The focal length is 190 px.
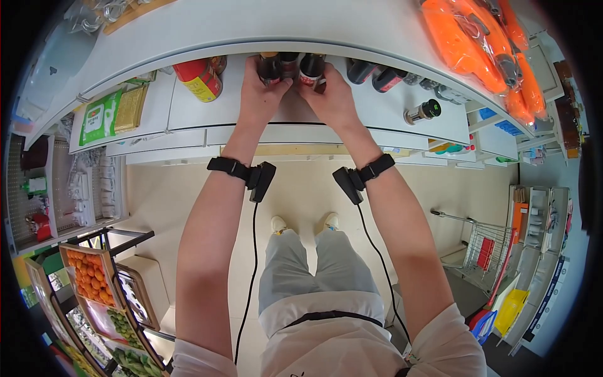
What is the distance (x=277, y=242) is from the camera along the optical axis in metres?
0.798

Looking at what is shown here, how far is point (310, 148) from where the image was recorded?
0.794 m

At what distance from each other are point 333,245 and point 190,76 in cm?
78.0

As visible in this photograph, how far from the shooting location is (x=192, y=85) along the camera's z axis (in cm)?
28.1

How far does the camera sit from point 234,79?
378mm

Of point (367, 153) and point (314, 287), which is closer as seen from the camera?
point (367, 153)

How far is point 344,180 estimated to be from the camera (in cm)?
33.6

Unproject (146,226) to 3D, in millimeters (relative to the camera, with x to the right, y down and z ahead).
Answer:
(-1255, 327, 1187)

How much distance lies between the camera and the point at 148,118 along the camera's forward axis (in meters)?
0.359

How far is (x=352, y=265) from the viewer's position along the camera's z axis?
634 millimetres

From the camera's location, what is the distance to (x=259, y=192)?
321mm

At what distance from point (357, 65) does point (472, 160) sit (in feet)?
4.361

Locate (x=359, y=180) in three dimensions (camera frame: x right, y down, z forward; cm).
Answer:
(10.0, -1.1, 31.9)

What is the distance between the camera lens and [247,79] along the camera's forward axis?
0.948ft

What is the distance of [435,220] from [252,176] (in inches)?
68.52

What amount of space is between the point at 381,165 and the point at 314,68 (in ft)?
0.656

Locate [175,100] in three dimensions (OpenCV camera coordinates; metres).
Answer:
(-0.305, -0.210, 0.367)

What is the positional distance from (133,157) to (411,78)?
121.2 centimetres

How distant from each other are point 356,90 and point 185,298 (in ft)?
1.756
